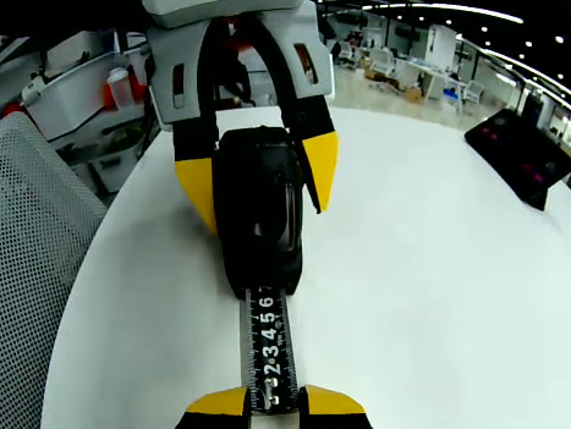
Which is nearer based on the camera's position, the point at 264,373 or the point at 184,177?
the point at 264,373

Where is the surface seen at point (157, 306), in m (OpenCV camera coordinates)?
(-0.085, 0.058, 0.147)

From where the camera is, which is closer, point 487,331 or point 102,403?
point 102,403

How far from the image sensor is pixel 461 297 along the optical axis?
0.16 meters

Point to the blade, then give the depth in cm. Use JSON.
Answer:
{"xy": [269, 339], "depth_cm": 12.3}

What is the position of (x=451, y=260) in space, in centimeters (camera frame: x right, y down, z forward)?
(14.1, 3.3, 18.4)

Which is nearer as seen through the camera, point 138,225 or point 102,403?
point 102,403

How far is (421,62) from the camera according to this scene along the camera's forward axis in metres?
3.54

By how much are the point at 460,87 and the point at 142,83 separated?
15.113 feet

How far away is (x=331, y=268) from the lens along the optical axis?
0.575ft

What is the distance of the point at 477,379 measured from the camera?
0.11 meters

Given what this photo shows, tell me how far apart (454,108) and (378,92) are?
1394 mm

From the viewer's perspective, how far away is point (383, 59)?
3487 millimetres

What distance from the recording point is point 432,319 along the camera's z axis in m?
0.14

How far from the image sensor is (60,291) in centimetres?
15.8

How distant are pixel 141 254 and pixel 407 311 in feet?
0.66

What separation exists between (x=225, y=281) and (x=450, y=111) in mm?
4389

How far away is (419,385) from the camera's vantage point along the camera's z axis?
0.11 m
